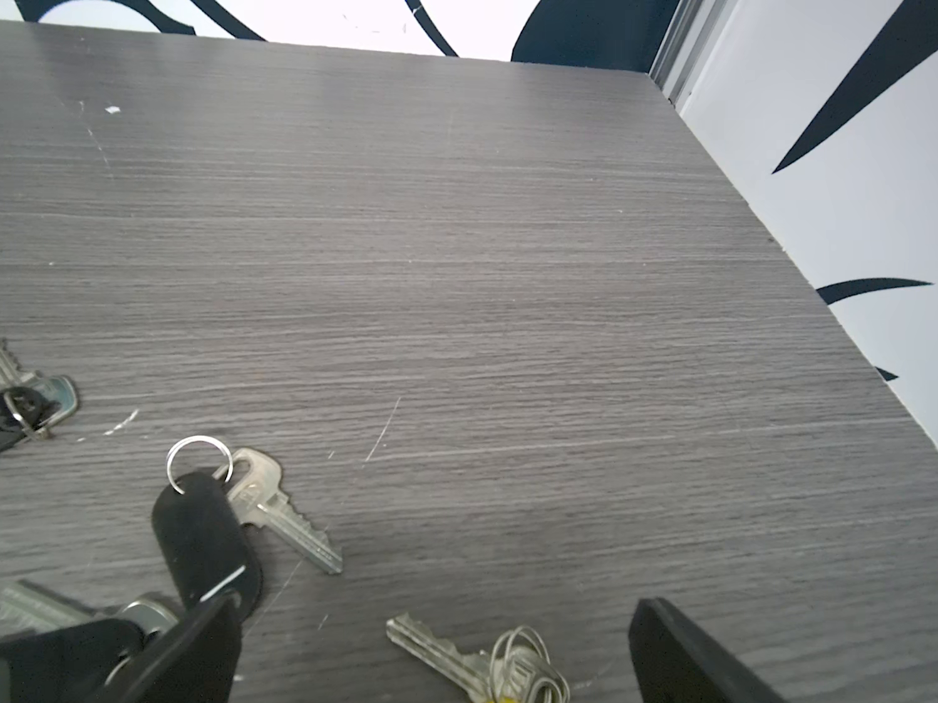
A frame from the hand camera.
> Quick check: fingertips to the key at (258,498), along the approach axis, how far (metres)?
0.048
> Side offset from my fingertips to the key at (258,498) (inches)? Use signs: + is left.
+2.6
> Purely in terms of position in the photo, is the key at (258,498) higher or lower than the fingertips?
higher
